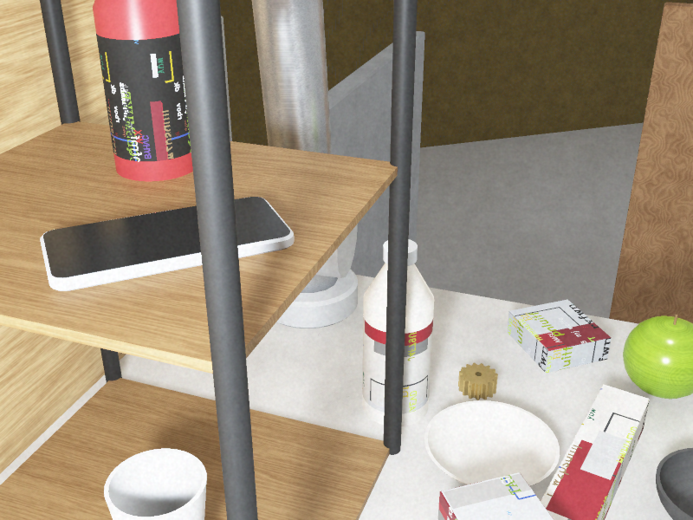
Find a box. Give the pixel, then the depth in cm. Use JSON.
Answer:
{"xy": [558, 335], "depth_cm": 85.3}

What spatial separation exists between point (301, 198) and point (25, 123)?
274 mm

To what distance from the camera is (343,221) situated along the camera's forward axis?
521 millimetres

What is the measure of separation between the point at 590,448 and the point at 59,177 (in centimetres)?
47.8

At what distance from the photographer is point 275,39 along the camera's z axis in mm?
754

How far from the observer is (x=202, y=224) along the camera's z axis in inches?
13.41

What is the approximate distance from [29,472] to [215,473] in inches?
6.34

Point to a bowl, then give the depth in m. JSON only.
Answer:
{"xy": [491, 443], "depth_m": 0.742}

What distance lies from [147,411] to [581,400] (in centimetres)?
42.3

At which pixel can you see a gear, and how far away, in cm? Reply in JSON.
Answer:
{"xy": [477, 381], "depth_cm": 80.1}

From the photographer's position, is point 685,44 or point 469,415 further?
point 685,44

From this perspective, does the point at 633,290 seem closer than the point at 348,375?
No

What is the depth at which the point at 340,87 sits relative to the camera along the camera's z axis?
5.853 ft

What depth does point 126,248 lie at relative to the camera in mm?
471

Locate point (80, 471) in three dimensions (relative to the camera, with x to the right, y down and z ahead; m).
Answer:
(-0.231, 0.183, 0.707)

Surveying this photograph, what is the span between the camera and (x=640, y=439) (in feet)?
2.466

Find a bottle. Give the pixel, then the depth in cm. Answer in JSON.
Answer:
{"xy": [413, 343], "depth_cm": 72.8}

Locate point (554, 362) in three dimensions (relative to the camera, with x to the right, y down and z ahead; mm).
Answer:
(215, 106, 840)

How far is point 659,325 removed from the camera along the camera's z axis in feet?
2.577

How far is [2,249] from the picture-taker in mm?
488

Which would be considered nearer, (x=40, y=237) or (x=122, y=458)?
(x=40, y=237)
